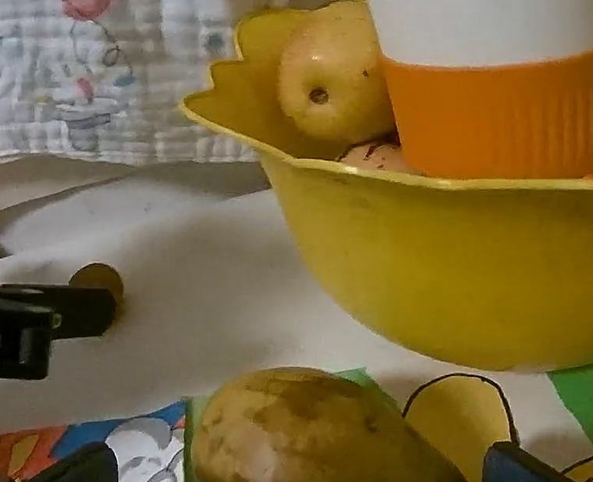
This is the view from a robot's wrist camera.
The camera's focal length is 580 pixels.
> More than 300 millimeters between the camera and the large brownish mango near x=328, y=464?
Nope
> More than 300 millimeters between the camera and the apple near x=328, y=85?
Nope
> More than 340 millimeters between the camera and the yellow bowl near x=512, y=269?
Nope
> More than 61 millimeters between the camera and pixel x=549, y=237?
Yep
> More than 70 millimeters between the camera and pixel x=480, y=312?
Yep
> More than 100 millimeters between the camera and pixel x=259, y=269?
Yep
